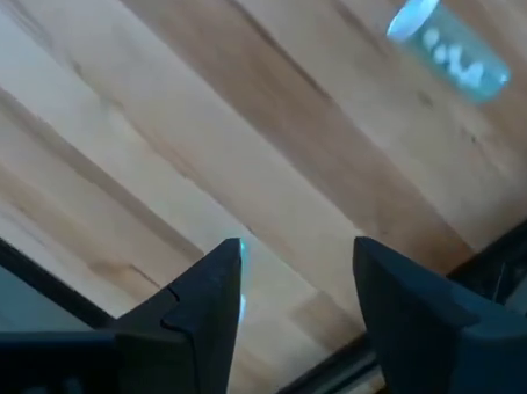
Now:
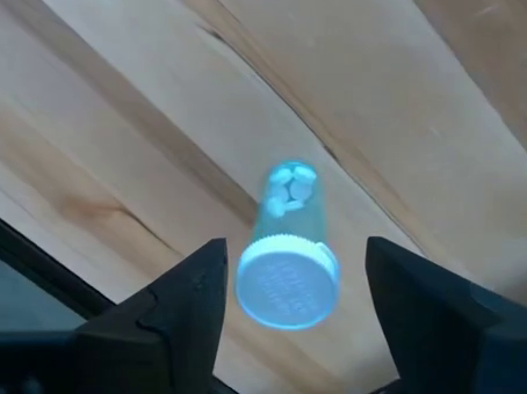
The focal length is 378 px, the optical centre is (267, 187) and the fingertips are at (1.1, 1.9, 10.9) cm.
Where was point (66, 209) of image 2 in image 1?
[98, 269]
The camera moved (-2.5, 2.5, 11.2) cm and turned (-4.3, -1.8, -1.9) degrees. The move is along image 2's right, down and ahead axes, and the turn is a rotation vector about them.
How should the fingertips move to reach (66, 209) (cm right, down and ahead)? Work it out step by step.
In image 1: (98, 269)
Lens distortion: small
With the camera's turn undone = (98, 269) rotated by (4.3, 1.8, 1.9) degrees = (112, 234)
Disparity in x = 112 − 66 = 46 px
Pixels from centre = 112 − 267 = -155 px
Depth = (focal length × move right − pixels from centre × move ahead) / disparity = (378 × (-2.5) − (-155) × 11.2) / 46 = (-945 − (-1736)) / 46 = 791 / 46 = 17.2 cm
Right of the camera = (x − centre x) × depth / focal length = (66 − 267) × 17.2 / 378 = -9.1 cm
Down from the camera = (y − centre y) × depth / focal length = (209 − 187) × 17.2 / 378 = 1.0 cm
Offset = (right, down, depth) − fingertips = (-9.1, 1.0, 17.2) − (1.1, 1.9, 10.9) = (-10.2, -0.9, 6.3) cm
Between the fingers? no
